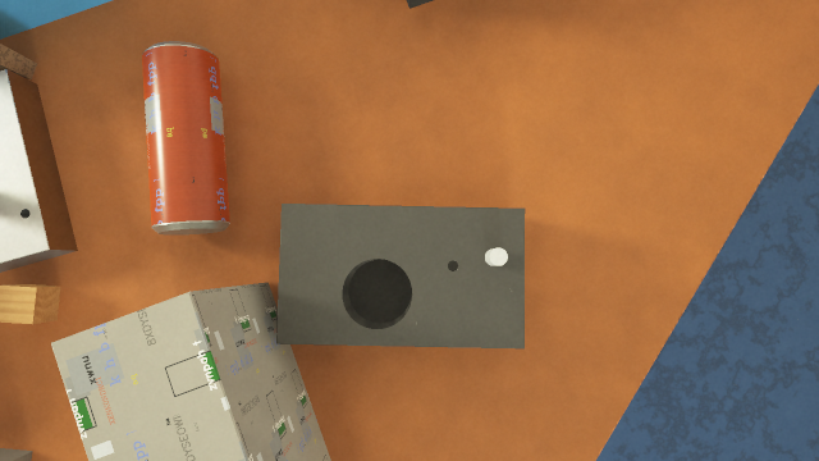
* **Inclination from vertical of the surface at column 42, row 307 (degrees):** 0
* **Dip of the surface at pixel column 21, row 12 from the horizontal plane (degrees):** 90
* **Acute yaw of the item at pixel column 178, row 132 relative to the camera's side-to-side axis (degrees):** 85
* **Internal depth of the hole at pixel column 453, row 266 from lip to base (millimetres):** 4
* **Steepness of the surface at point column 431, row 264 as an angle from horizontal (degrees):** 0
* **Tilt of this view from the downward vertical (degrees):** 4
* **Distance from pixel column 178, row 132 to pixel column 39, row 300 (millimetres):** 165
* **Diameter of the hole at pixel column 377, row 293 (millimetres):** 48
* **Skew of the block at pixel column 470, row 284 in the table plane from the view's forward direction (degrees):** 87
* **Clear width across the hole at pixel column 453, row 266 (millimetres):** 7
